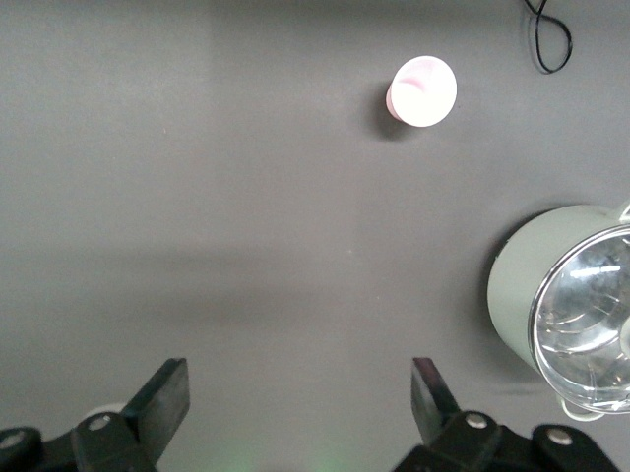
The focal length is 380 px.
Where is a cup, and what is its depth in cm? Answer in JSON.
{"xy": [423, 88], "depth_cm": 48.6}
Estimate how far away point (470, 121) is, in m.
0.525
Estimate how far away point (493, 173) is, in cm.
54.2
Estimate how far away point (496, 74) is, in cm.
51.3
